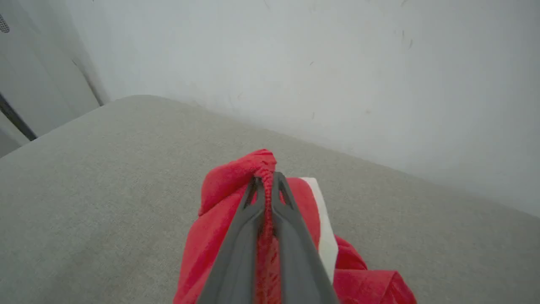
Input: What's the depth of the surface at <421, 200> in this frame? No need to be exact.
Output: I'd say 12 inches.
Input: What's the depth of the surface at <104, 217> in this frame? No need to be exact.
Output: I'd say 10 inches.
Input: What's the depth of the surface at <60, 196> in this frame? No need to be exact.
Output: I'd say 11 inches.
